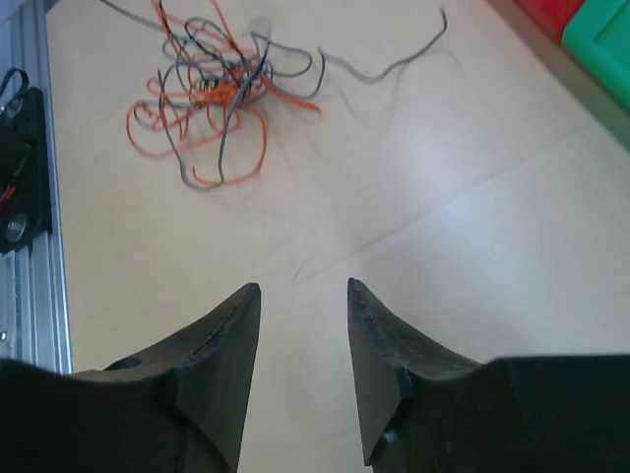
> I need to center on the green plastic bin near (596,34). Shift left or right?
right
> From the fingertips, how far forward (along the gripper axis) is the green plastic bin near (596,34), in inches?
about 3.7 inches
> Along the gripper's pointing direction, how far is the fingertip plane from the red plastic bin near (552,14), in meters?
about 0.119 meters
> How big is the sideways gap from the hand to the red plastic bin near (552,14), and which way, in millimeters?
119 millimeters right
